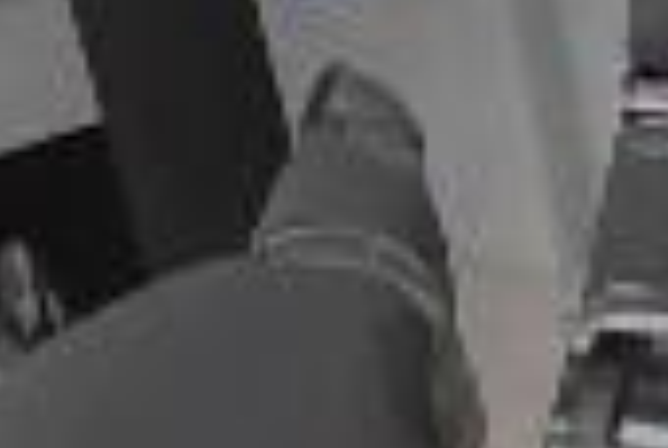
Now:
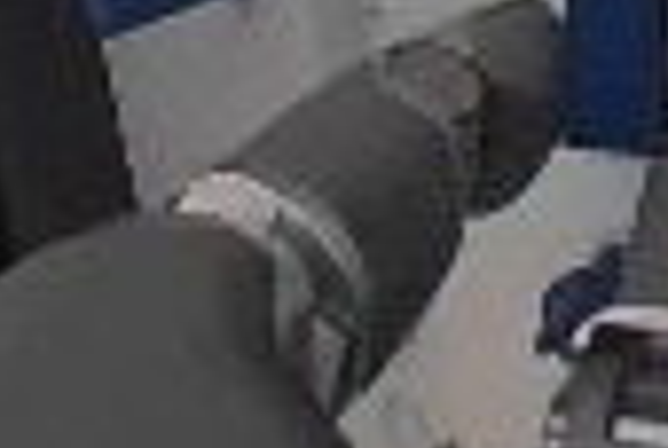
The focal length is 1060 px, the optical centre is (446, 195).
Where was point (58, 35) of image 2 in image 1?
[208, 10]
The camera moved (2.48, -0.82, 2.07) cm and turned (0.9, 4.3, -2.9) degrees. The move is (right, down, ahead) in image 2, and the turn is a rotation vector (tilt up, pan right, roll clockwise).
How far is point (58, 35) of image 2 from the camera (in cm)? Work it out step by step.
Same point in image 1: (208, 10)
Lens distortion: too large to triangulate
Depth by eye ≈ 41.0 cm
